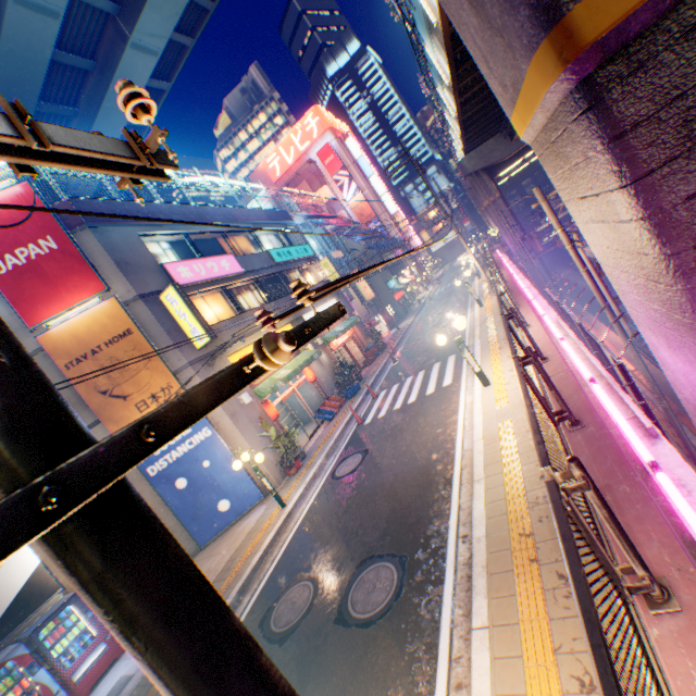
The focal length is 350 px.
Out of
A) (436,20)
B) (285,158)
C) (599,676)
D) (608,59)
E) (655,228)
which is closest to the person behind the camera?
(599,676)

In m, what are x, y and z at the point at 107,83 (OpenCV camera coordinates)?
(-14.45, -15.88, 20.88)

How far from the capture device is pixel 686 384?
4.98 metres

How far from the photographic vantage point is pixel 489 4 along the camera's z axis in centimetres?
352

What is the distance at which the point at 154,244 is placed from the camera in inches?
601

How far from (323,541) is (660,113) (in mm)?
9299

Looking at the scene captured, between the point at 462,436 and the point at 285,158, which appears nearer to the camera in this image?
the point at 462,436

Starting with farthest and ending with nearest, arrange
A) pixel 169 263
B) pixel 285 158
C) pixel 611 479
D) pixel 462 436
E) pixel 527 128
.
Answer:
pixel 285 158, pixel 169 263, pixel 462 436, pixel 527 128, pixel 611 479

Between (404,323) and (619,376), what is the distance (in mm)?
23577

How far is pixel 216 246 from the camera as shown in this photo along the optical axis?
18.7 m

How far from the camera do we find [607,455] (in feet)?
13.3

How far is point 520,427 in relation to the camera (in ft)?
24.1

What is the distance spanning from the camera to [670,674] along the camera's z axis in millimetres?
2238

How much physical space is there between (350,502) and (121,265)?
1144 cm

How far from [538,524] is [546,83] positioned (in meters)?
5.45

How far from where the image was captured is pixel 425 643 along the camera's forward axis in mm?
4727

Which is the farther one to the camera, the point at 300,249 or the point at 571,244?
the point at 300,249

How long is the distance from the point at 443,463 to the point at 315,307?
16148mm

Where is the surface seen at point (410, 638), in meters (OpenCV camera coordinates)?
(0.88, 4.11, 4.91)

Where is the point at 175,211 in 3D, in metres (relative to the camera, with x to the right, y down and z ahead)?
(-8.11, -6.42, 16.38)

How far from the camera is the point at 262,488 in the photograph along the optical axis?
1323 centimetres

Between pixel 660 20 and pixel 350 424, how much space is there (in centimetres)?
1428
